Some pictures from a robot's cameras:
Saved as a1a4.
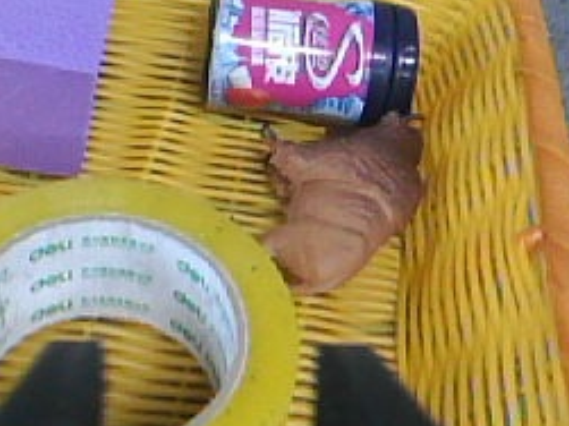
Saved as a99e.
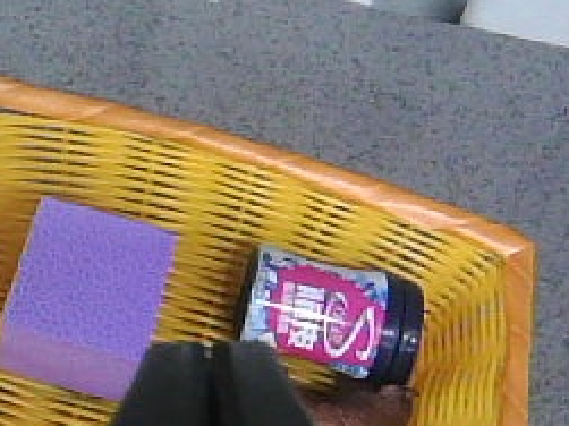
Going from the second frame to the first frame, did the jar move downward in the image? No
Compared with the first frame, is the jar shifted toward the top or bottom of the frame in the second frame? Bottom
